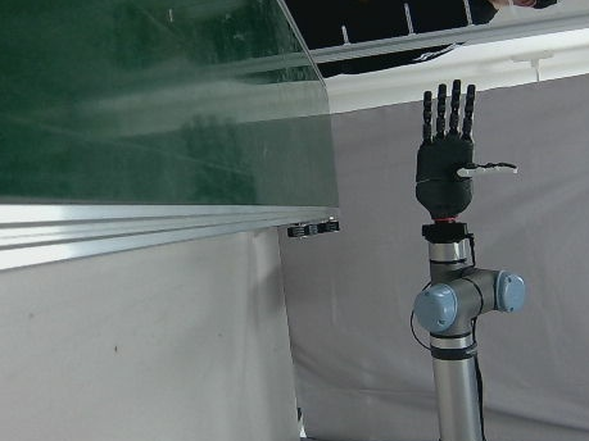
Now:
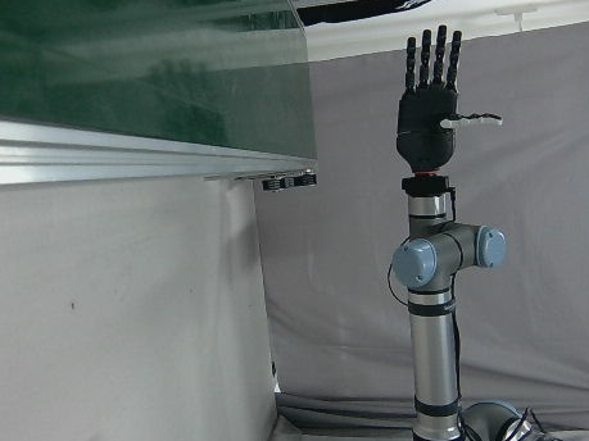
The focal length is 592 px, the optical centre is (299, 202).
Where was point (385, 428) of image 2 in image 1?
out of view
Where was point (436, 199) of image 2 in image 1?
[456, 245]
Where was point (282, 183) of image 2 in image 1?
[307, 231]
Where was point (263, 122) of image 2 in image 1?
[290, 178]
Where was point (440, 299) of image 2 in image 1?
[462, 343]
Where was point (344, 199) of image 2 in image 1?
[366, 244]
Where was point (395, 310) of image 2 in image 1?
[418, 354]
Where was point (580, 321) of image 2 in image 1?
out of view
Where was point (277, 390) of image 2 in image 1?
[303, 435]
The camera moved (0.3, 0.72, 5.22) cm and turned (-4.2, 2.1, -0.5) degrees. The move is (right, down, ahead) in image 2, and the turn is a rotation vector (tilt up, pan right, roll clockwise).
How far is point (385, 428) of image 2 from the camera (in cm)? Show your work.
Same point in image 1: out of view, so can't triangulate
Estimated depth: about 154.7 cm
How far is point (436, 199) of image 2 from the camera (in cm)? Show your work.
Same point in image 1: (456, 245)
Lens distortion: small
With the camera's turn undone = (456, 245) rotated by (4.2, -2.1, 0.5) degrees = (432, 203)
Shift in x = 432 - 436 = -4 px, too small to triangulate
Estimated depth: about 111.9 cm
